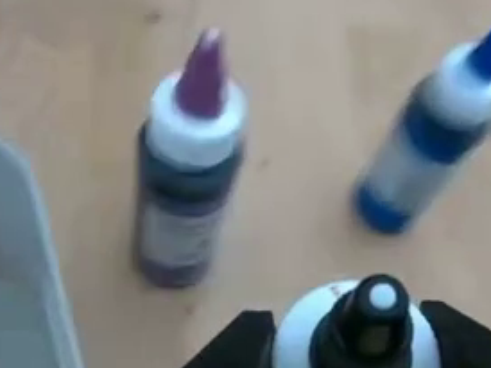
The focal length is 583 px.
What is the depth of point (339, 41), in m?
0.338
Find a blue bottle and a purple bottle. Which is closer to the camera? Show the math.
Blue bottle: pixel (433, 133), depth ≈ 22.3 cm
Purple bottle: pixel (185, 169), depth ≈ 17.7 cm
Compare the depths: 17.7 < 22.3
Closer to the camera: purple bottle
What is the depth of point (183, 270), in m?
0.228
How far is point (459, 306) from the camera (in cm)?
26.6
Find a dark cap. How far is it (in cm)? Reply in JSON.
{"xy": [361, 358], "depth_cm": 7.6}
